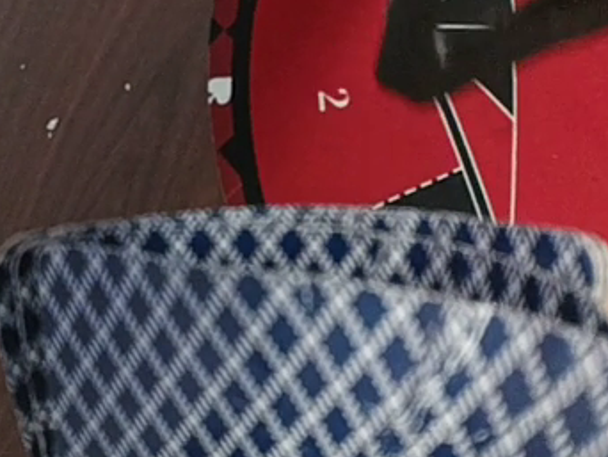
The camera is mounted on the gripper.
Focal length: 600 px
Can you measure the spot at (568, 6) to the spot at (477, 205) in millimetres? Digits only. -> 147
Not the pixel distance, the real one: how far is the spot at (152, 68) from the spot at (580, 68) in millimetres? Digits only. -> 208
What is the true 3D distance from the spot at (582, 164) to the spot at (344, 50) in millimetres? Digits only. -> 116
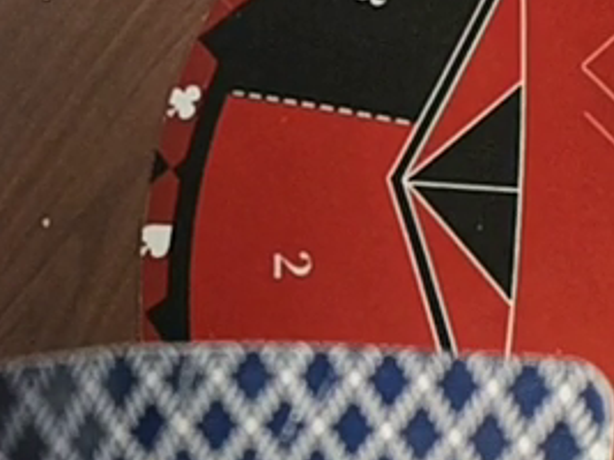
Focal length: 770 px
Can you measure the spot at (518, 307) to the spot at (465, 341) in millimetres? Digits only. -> 21
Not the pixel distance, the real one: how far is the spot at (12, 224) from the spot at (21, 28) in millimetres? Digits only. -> 105
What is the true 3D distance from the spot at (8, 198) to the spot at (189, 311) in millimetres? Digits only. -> 108
